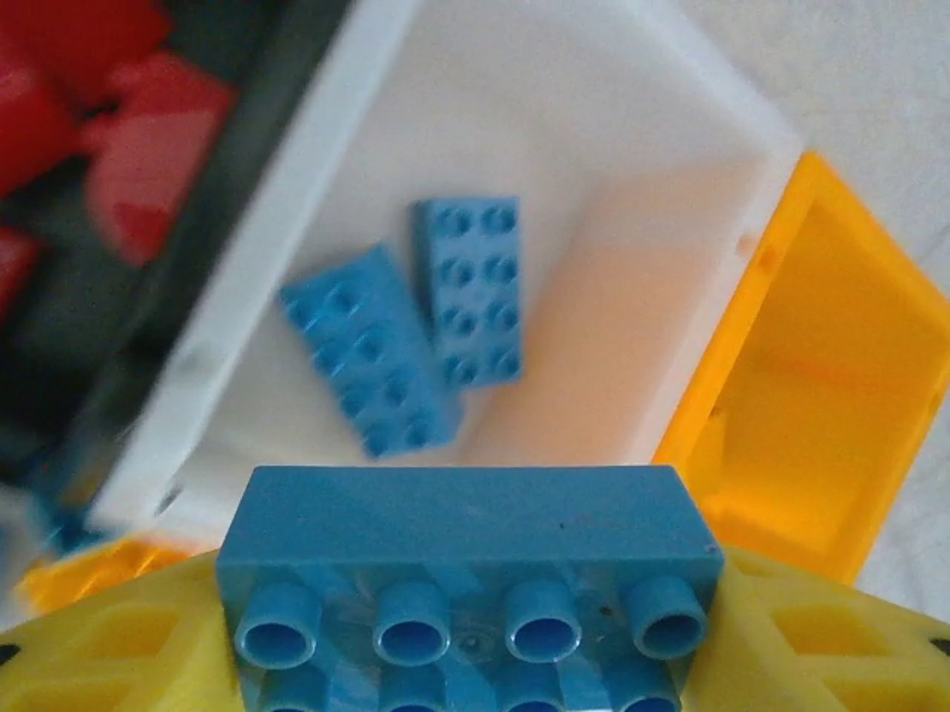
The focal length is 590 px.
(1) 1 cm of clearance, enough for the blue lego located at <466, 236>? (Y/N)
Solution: N
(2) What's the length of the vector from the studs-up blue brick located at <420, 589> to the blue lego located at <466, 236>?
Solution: 13.5 cm
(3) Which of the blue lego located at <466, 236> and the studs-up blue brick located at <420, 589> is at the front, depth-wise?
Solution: the studs-up blue brick
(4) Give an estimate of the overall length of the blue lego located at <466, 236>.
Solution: 6.2 cm
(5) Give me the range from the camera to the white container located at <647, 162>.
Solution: 19.7 cm
